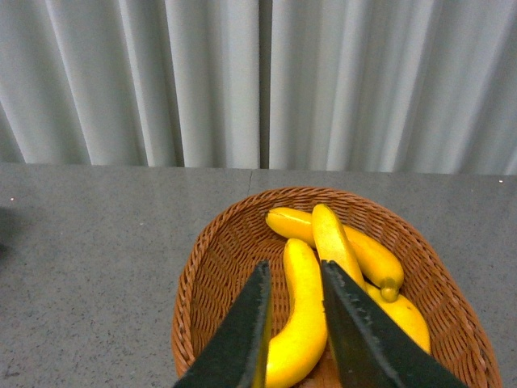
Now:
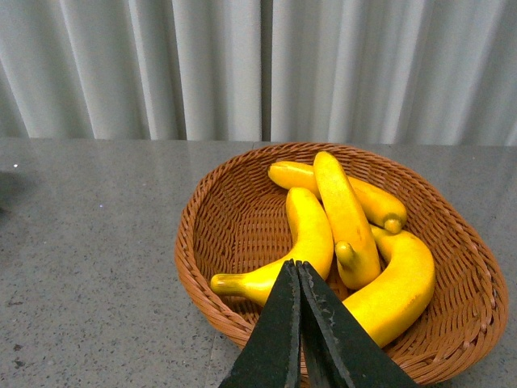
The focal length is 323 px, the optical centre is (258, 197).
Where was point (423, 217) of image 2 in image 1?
[420, 279]
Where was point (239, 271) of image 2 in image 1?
hidden
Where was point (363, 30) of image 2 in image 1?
[363, 62]
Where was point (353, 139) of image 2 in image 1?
[352, 166]
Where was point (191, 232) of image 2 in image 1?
[187, 306]
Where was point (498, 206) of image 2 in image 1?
[496, 251]
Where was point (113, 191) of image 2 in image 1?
[110, 233]
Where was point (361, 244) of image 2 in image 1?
hidden
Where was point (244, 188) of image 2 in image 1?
[242, 236]
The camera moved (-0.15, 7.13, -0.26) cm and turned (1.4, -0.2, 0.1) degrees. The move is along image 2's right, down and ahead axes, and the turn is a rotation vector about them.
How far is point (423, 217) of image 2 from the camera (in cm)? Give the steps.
Same point in image 1: (420, 279)
Lens distortion: small
Corrected for the turn = (420, 279) rotated by (-1.4, 0.2, -0.1) degrees = (423, 287)
Shift in y = 287 - 217 = 70 px
Pixels from centre = 287 - 197 = 90 px
Depth = (focal length * move down - pixels from centre * move ahead) / shift = (323 * 7.13 - 90 * (-0.26)) / 70 = (2302.99 - (-23.4)) / 70 = 2326.39 / 70 = 33.2 cm
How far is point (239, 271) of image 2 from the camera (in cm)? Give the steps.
Same point in image 1: hidden, so can't triangulate
Depth ≈ 30.9 cm
